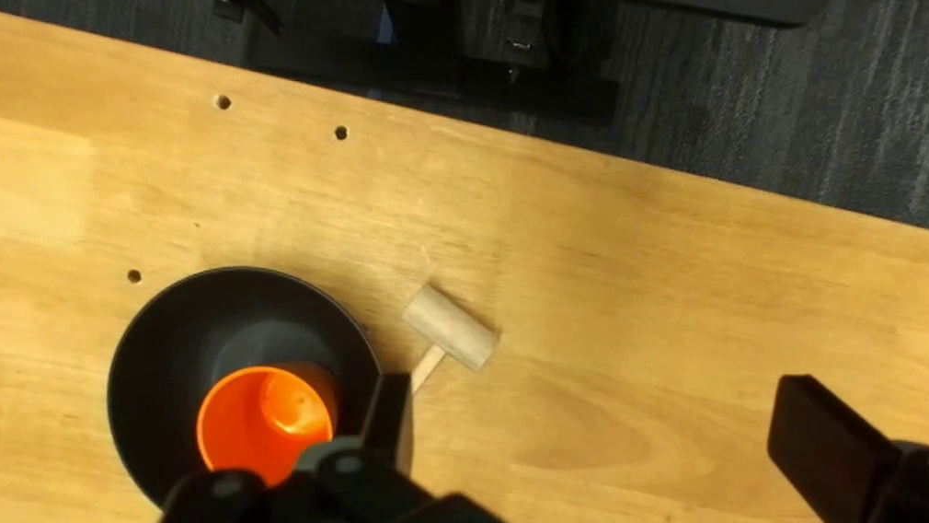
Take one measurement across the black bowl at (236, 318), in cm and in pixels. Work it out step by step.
Real size ≈ 17.0 cm
Opposite edges: (108, 415), (357, 325)
Size in pixels = sqrt((357 - 108)^2 + (415 - 325)^2) = 265 px
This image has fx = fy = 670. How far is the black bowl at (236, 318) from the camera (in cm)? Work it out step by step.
Depth = focal length * real size / size in pixels = 670 * 17.0 / 265 = 43.0 cm
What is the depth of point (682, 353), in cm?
46.7
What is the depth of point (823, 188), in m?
1.22
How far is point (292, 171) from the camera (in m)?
0.46
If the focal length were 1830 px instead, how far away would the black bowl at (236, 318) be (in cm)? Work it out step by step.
Depth = focal length * real size / size in pixels = 1830 * 17.0 / 265 = 117.4 cm
